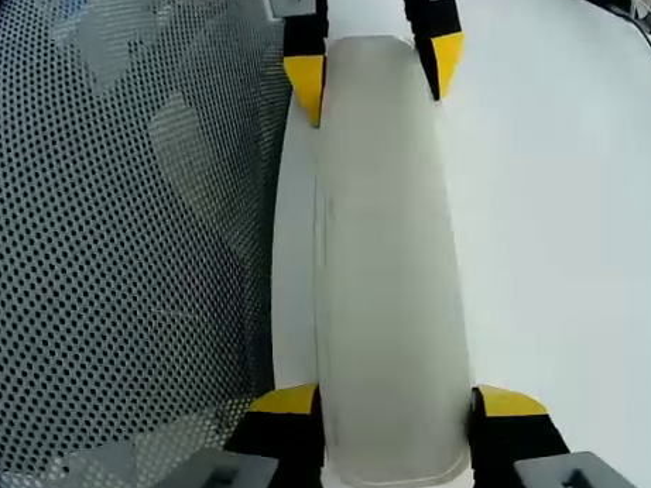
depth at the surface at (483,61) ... 180 mm
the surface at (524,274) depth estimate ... 124 mm
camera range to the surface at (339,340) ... 101 mm
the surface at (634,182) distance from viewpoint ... 128 mm
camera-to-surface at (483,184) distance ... 143 mm
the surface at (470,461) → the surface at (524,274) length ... 94 mm
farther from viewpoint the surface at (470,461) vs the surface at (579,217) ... The surface at (579,217)
